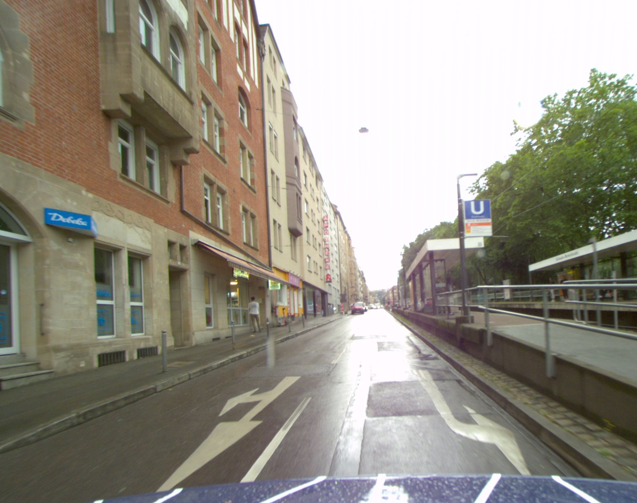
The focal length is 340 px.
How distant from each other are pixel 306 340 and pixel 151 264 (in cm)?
718

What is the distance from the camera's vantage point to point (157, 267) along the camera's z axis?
11691 millimetres

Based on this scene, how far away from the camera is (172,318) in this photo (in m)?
13.0

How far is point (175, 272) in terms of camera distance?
12.8 m

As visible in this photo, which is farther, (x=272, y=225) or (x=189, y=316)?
(x=272, y=225)

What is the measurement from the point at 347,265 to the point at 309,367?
68.8 metres

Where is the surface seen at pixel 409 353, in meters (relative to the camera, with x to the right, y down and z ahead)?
(2.74, 3.02, 9.53)

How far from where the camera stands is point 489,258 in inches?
1433

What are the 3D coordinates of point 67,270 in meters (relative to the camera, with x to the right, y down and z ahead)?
(-5.31, 0.51, 8.62)

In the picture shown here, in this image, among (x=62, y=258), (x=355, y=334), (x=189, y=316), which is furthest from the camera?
(x=355, y=334)

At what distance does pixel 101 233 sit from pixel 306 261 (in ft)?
74.0

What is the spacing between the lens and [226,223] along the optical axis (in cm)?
1710

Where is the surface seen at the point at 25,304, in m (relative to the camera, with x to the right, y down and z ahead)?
(-5.73, 1.16, 7.98)

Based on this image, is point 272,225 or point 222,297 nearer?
point 222,297

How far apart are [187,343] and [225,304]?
3237 millimetres

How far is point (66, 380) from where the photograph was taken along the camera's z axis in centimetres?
797

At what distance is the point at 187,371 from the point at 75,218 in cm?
422

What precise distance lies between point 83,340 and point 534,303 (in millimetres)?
23327

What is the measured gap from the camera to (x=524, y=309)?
77.7 ft

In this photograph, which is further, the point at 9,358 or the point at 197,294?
the point at 197,294

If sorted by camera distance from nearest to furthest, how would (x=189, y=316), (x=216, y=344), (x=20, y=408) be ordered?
(x=20, y=408) → (x=189, y=316) → (x=216, y=344)

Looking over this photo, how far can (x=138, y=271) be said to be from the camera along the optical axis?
11.2m

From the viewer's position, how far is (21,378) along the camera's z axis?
7.42 m
